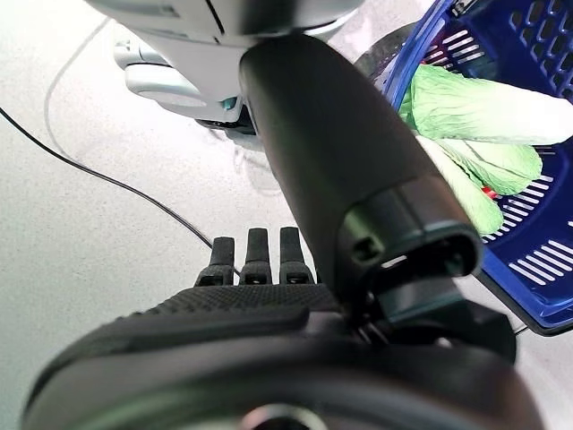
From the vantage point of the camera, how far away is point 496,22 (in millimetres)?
380

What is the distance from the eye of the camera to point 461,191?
0.456m

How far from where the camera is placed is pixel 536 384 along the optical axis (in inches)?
34.23

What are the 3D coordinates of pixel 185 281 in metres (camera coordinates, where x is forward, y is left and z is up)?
(0.648, 0.236, -0.175)

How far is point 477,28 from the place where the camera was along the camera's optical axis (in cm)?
40.3

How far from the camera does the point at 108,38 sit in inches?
20.77

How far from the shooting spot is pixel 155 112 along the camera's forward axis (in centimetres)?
56.8

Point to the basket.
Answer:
(537, 261)

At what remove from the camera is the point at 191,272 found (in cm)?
64.3

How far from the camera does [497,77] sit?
440mm
